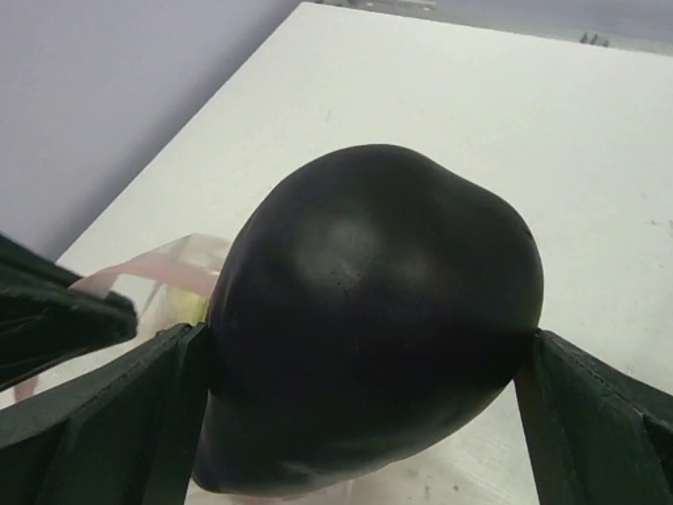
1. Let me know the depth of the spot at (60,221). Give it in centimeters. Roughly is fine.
The camera is 71 centimeters from the spot at (60,221).
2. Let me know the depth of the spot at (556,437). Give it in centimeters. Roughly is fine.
The camera is 11 centimeters from the spot at (556,437).
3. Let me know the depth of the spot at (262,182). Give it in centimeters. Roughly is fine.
The camera is 65 centimeters from the spot at (262,182).
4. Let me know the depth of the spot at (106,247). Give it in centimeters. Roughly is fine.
The camera is 67 centimeters from the spot at (106,247).
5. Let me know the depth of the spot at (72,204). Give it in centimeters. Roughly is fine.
The camera is 72 centimeters from the spot at (72,204).
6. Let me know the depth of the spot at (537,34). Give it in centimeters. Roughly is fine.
The camera is 65 centimeters from the spot at (537,34).
